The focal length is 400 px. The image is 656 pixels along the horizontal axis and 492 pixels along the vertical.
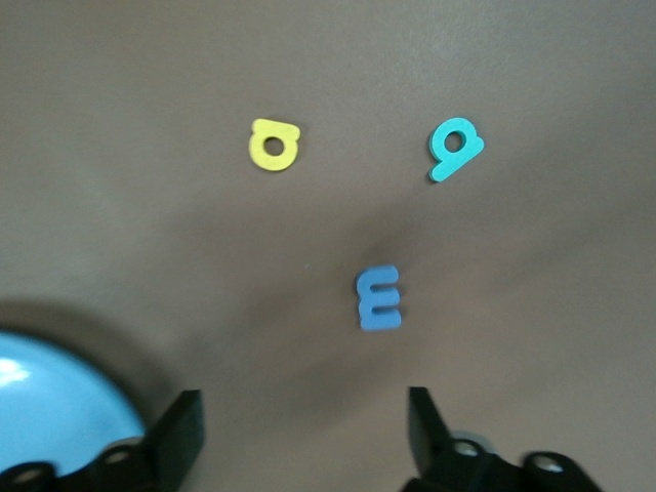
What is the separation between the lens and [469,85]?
0.679 ft

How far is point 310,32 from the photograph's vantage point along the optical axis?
7.90 inches

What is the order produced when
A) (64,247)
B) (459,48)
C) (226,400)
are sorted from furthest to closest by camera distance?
(226,400), (64,247), (459,48)

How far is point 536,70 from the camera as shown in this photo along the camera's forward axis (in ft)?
0.673

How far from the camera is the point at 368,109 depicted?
0.210 m

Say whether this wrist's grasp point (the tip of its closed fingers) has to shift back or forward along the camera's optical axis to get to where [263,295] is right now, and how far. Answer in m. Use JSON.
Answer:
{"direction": "forward", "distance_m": 0.070}

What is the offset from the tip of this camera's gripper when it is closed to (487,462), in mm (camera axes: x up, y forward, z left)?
(7, -61, -51)

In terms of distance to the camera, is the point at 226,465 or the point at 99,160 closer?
the point at 99,160

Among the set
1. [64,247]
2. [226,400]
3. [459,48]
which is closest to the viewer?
[459,48]

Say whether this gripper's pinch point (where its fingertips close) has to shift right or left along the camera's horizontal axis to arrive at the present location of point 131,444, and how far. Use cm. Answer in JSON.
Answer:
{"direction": "left", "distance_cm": 4.7}

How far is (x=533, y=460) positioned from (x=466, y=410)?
16.4cm

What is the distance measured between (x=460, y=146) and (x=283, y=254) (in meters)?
0.114

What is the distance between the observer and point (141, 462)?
0.346ft

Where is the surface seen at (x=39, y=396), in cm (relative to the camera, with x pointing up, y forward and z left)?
(-9.0, 24.2, 18.0)

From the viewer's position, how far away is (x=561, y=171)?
0.218 metres

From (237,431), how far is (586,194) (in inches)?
10.05

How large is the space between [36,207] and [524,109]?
27.4 cm

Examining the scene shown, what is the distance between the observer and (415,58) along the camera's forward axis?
20.4cm

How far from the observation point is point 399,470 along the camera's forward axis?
0.265m

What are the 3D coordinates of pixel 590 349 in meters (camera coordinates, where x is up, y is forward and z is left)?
(-0.061, 0.243, -0.161)

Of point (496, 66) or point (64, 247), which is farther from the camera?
point (64, 247)

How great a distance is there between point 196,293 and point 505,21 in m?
0.223

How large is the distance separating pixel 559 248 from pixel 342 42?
0.166 metres

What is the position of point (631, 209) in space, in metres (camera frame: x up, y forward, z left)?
(0.023, 0.223, -0.170)

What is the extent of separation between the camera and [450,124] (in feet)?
0.675

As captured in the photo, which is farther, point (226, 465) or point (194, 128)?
point (226, 465)

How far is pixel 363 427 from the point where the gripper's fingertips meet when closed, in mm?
111
